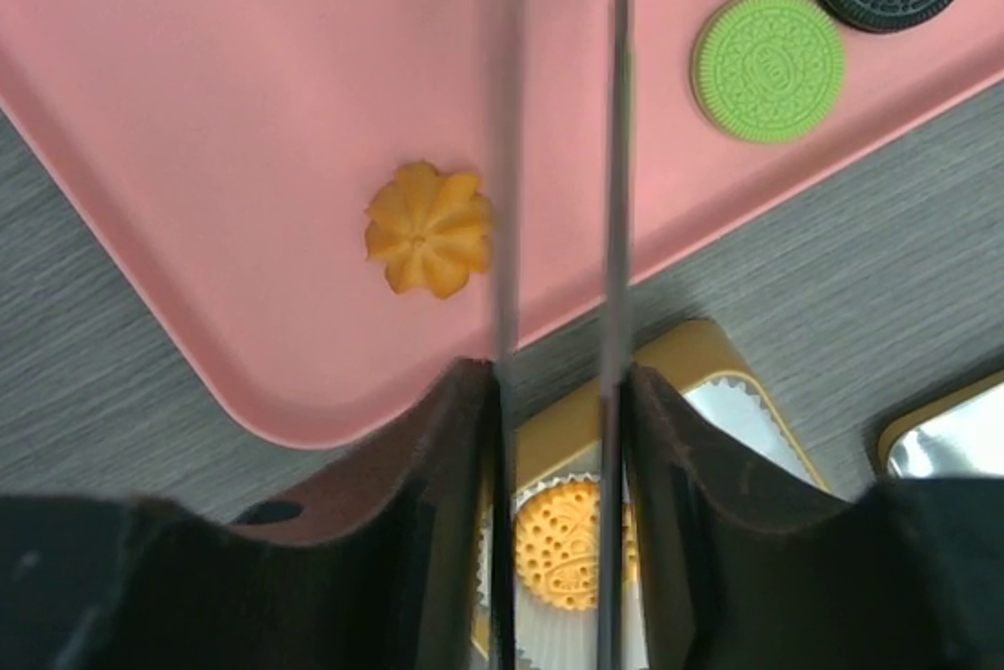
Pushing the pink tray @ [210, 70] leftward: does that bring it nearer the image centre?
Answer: No.
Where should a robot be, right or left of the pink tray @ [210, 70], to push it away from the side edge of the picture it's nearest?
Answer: Left.
